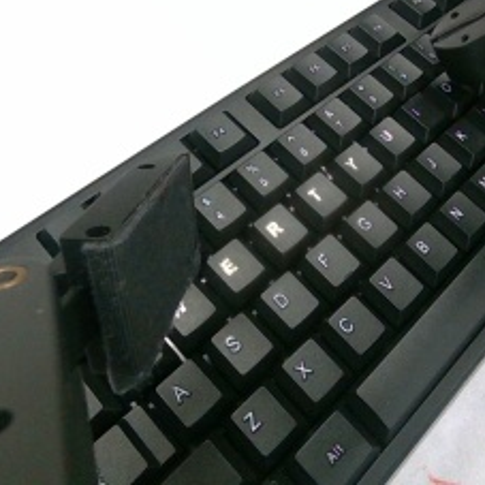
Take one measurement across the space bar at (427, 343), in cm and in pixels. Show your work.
Real size ≈ 1.5 cm
Endpoints: (412, 330), (450, 364)
Size in the image = √((450 − 412)² + (364 − 330)²) = 51 px
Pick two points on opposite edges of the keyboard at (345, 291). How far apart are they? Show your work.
Real size ≈ 13.0 cm
Endpoints: (222, 98), (430, 422)
Size in the image = √((430 − 222)² + (422 − 98)²) = 385 px
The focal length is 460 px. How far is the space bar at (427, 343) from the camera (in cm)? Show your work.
Distance = focal length × real size / size in the image = 460 × 1.5 / 51 = 13.5 cm
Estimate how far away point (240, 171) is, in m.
0.155
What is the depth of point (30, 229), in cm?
13.9
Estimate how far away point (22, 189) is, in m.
0.164
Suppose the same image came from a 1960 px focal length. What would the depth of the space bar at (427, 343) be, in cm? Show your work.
Distance = focal length × real size / size in the image = 1960 × 1.5 / 51 = 57.6 cm
